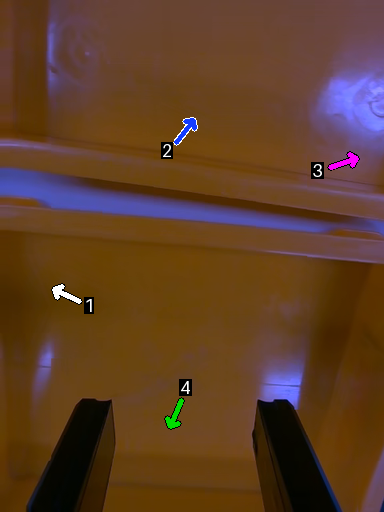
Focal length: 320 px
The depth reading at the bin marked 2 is 220 millimeters.
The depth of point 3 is 230 millimeters.
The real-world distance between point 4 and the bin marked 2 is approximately 270 millimeters.
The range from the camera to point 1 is 255 millimeters.
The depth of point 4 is 299 millimeters.
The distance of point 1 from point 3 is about 254 millimeters.
